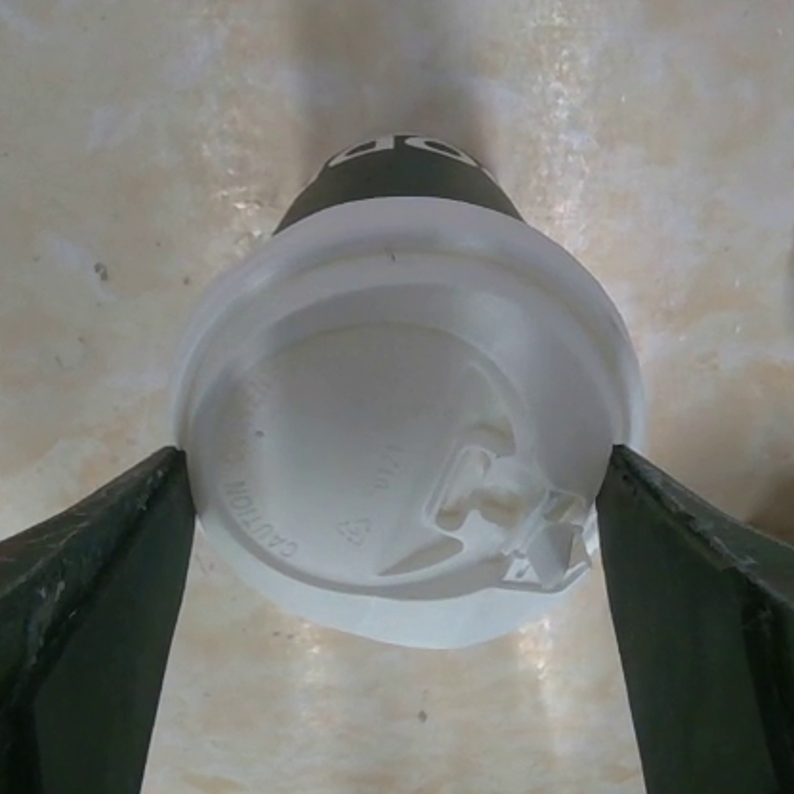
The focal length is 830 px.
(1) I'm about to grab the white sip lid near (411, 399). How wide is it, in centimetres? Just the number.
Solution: 7.4
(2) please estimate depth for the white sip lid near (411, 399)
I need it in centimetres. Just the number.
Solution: 13.4
